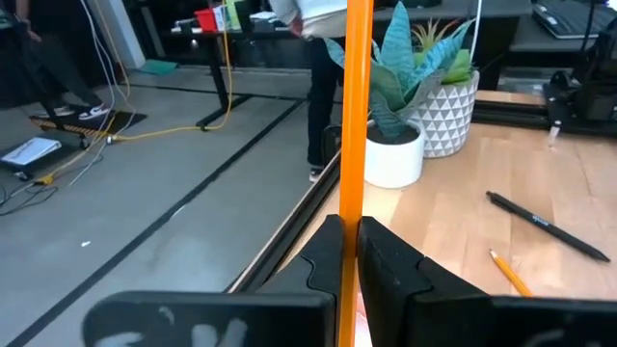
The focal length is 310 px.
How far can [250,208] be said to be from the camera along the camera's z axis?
180.2 centimetres

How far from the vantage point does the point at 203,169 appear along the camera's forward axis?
7.217 ft

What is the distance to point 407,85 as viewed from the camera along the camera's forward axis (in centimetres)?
42.3

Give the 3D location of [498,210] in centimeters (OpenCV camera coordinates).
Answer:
(25.3, 4.6, 41.9)

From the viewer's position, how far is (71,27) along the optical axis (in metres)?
3.430

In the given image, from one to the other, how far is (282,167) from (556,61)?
1588 mm

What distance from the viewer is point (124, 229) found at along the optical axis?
5.791 ft

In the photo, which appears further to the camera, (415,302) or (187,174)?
(187,174)

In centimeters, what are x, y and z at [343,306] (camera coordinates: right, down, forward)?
(1.0, 4.2, 10.1)

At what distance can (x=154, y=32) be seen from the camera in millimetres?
4176

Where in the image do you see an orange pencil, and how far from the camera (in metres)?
(356, 115), 0.094 metres

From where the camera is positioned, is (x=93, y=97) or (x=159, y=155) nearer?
(x=159, y=155)

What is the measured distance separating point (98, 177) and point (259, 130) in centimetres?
123.4

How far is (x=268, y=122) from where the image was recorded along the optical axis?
8.889 ft

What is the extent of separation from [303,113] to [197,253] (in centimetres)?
165.9

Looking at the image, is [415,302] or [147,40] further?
[147,40]

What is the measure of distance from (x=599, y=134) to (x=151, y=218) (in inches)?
76.81

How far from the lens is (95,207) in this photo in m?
1.957
